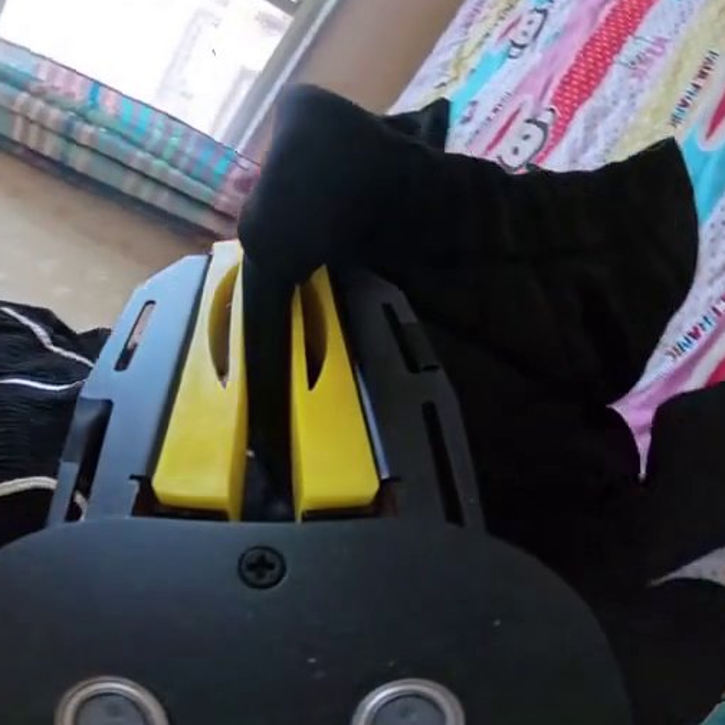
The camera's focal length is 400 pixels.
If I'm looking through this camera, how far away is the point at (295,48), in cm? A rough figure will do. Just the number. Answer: 115
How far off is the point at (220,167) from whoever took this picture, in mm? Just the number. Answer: 1308
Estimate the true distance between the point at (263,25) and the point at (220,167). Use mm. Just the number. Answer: 627
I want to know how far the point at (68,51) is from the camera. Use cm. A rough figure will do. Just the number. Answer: 100
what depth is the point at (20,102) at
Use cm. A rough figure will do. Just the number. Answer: 92
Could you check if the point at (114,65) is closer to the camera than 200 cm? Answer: yes
